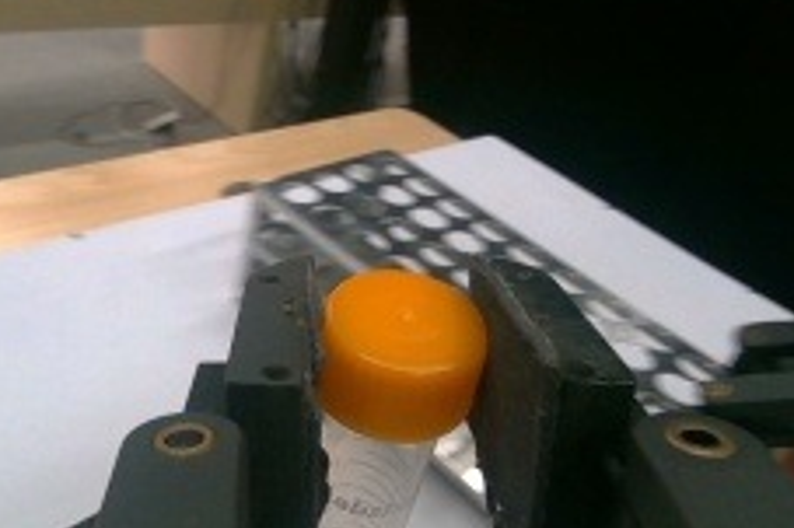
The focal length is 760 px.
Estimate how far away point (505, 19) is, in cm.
134.9
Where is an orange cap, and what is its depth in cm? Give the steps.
Location: (403, 323)
Endpoints: (326, 342), (481, 373)
Apparent size = sqrt((481 - 326)^2 + (373 - 342)^2) = 158 px
Physical size: about 2.0 cm
Depth = focal length * physical size / apparent size = 760 * 2.0 / 158 = 9.6 cm
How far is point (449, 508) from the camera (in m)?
0.332
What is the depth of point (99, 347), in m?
0.367
